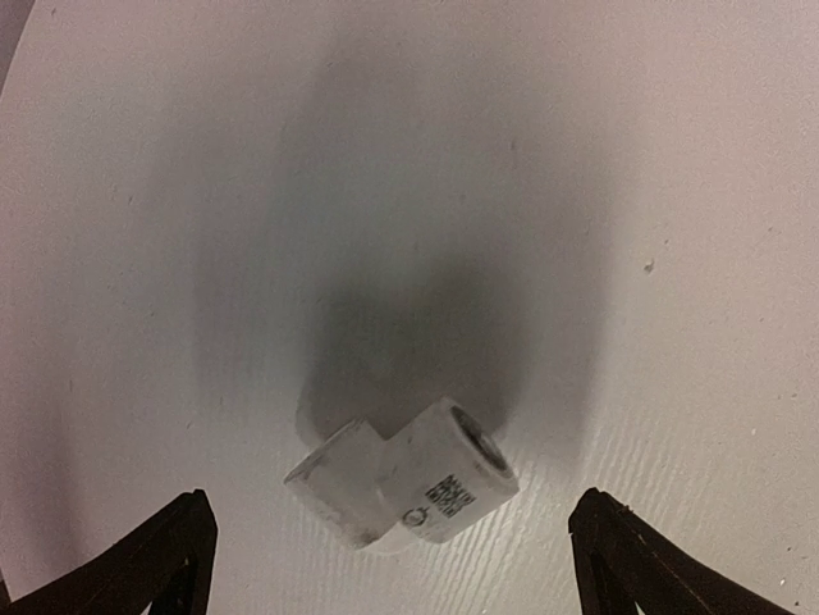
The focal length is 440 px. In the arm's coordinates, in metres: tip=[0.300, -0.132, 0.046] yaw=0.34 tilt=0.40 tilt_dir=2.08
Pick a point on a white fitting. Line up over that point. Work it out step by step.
White fitting: pixel (425, 483)
Spot straight below the gripper: (404, 488)
Error right in the picture ≈ 0.005 m
Error up in the picture ≈ 0.001 m
Picture right, in the arm's axes = (cos(yaw), sin(yaw)) = (cos(0.34), sin(0.34)) = (0.943, 0.333)
Picture up, in the arm's axes = (-sin(yaw), cos(yaw)) = (-0.333, 0.943)
Move = error right * picture right + error up * picture up = 0.005 * (0.943, 0.333) + 0.001 * (-0.333, 0.943) = (0.004, 0.003) m
New position = tip + move = (0.300, -0.132) + (0.004, 0.003) = (0.304, -0.129) m
Distance to move = sqrt(0.004^2 + 0.003^2) = 0.005 m
Lined up before the move (within 0.02 m)? 0.005 < 0.02, so yes
